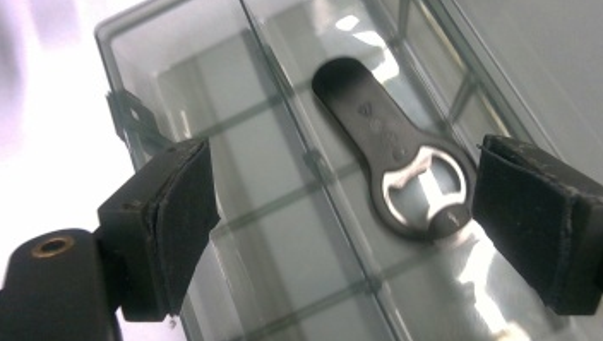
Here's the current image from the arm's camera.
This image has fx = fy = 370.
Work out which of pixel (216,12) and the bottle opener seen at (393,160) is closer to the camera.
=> bottle opener seen at (393,160)
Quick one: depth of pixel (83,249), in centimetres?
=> 6.9
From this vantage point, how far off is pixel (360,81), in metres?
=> 0.176
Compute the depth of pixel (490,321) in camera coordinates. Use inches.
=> 5.7
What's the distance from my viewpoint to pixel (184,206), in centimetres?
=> 8.3
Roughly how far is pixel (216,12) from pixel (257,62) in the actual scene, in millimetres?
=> 44
